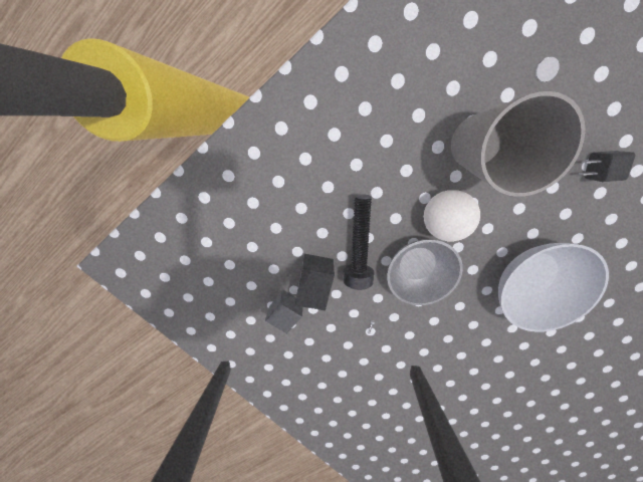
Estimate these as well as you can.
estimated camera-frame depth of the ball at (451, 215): 28.5 cm
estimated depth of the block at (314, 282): 32.7 cm
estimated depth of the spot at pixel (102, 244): 35.7 cm
